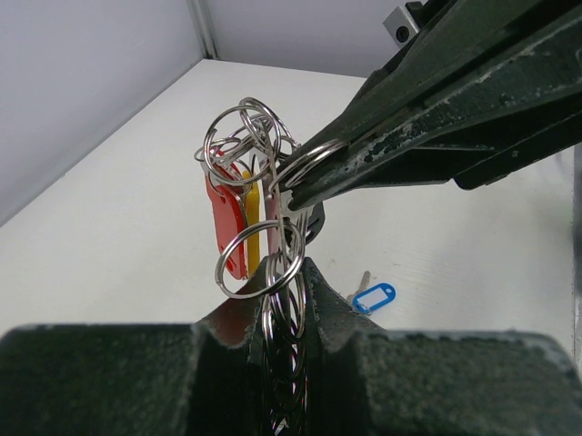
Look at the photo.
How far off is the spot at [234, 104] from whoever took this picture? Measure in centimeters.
65.0
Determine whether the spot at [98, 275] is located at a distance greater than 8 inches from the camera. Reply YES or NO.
YES
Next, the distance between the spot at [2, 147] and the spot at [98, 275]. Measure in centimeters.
26.4
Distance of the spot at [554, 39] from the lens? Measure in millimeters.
83
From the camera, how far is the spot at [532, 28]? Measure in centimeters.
8.4
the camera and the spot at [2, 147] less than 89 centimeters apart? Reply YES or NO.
YES
